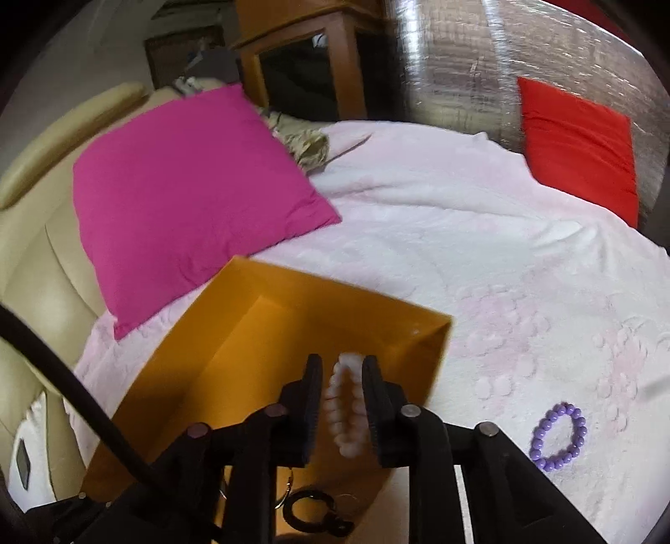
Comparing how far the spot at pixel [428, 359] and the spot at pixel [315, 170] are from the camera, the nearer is the spot at pixel [428, 359].
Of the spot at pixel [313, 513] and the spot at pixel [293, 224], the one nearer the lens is the spot at pixel [313, 513].
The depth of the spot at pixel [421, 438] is 6 centimetres.
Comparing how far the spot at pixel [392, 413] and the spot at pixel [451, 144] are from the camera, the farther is the spot at pixel [451, 144].
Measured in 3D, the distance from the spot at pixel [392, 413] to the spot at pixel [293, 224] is 31 centimetres.
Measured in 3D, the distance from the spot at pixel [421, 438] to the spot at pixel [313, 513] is 13 centimetres.
